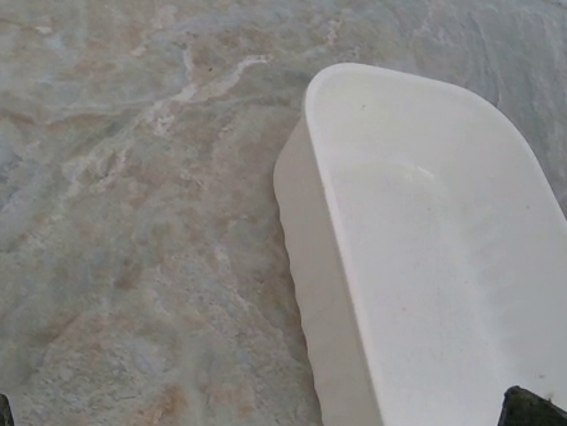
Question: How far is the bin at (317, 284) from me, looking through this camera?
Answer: That's 235 mm.

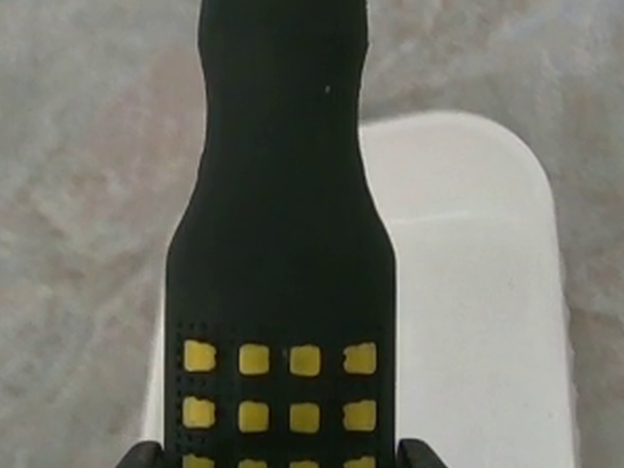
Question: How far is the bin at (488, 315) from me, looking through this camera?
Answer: That's 344 mm.

